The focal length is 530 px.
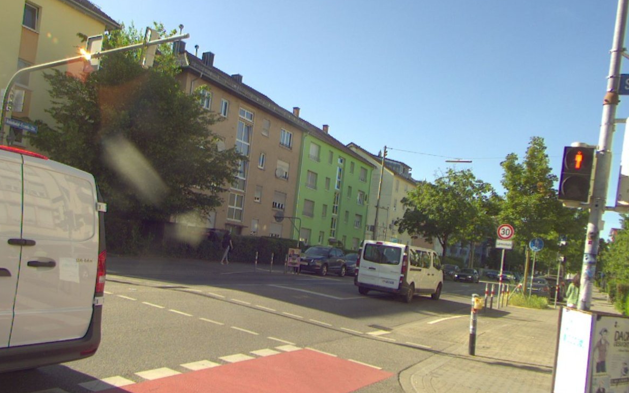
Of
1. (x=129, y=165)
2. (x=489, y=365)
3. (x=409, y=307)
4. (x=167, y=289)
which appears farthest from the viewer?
(x=129, y=165)

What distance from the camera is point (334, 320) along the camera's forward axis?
12121 mm

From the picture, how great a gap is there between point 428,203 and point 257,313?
44074mm

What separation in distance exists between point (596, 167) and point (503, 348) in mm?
6315

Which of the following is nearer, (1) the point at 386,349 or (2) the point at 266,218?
(1) the point at 386,349

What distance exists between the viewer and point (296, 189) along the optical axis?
5022cm

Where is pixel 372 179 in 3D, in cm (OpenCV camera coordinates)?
(694, -192, 6743)

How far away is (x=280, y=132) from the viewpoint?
4725cm

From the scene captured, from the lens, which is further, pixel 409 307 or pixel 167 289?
pixel 409 307

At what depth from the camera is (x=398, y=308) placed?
16722 millimetres

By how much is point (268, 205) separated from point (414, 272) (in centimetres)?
2830

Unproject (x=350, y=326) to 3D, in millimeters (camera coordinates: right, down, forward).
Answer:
(763, 2755, 11620)

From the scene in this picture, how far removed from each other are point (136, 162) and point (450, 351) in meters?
14.2

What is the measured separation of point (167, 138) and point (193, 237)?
7.13 m

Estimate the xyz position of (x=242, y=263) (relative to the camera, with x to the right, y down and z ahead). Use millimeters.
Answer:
(-4147, 3683, 29966)

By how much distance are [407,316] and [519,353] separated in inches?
183

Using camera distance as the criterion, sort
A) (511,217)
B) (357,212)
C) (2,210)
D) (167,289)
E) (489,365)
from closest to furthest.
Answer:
(2,210) < (489,365) < (167,289) < (511,217) < (357,212)

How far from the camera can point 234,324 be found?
29.7 feet

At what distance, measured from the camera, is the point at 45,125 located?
82.1ft

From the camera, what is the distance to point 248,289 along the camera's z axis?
15244mm

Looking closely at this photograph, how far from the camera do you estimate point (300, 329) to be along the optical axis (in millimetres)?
10000

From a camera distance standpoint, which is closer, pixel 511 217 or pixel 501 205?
pixel 511 217

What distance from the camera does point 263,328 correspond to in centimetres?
921
